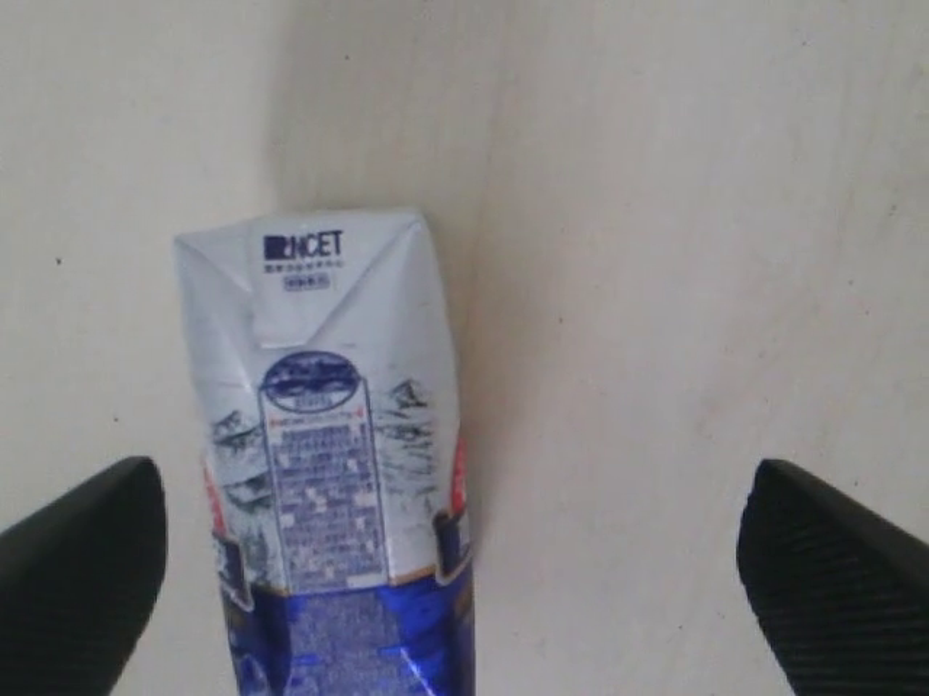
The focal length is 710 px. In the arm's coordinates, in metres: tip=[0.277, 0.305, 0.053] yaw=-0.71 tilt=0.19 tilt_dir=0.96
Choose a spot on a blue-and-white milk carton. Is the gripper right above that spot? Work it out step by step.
Blue-and-white milk carton: pixel (325, 495)
Spot straight below the gripper: (459, 479)
Gap right in the image ≈ -0.023 m
Gap up in the image ≈ 0.000 m
Image right, in the arm's axes = (cos(yaw), sin(yaw)) = (cos(-0.71), sin(-0.71)) = (0.758, -0.652)
Image up, in the arm's axes = (-sin(yaw), cos(yaw)) = (0.652, 0.758)
Move = gap right × image right + gap up × image up = -0.023 × (0.758, -0.652) + 0.000 × (0.652, 0.758) = (-0.017, 0.015) m
Goal = tip + move = (0.277, 0.305) + (-0.017, 0.015) = (0.260, 0.320) m
Distance to move = √((-0.017)² + 0.015²) = 0.023 m
Lined up (within 0.02 m)? 0.023 ≥ 0.02, so no
